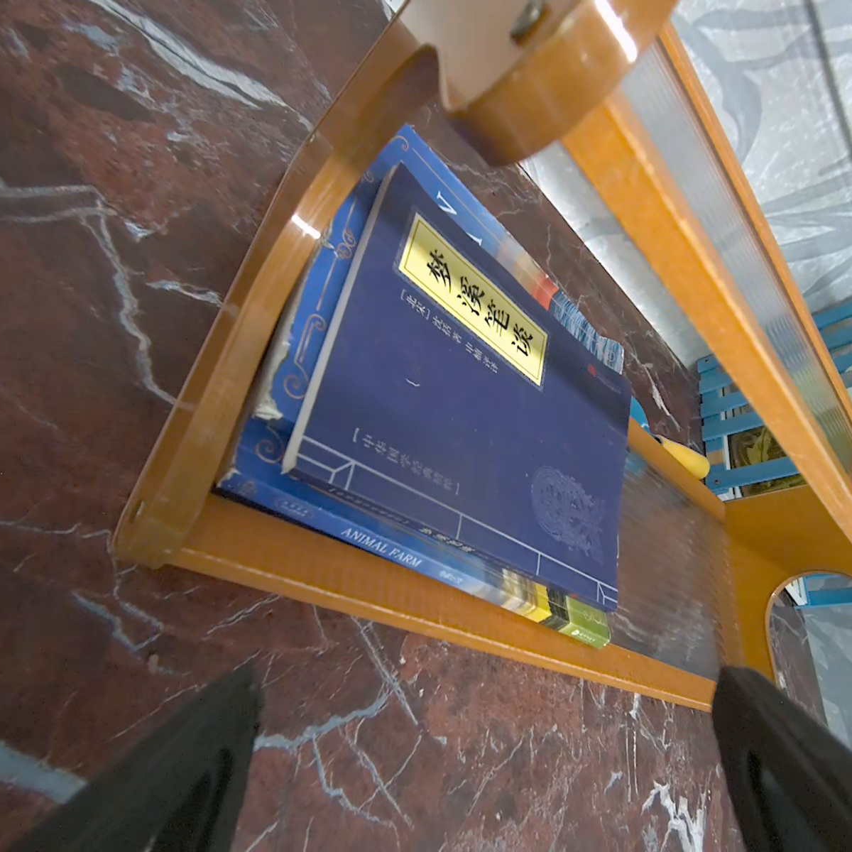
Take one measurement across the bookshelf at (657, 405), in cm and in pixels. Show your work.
Actual size ≈ 27.6 cm
Edge pixels: (625, 688), (695, 78)
Size in the image = √((695 - 625)² + (688 - 78)²) = 614 px
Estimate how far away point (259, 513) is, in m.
0.149
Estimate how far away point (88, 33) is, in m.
0.177
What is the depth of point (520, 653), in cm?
21.5
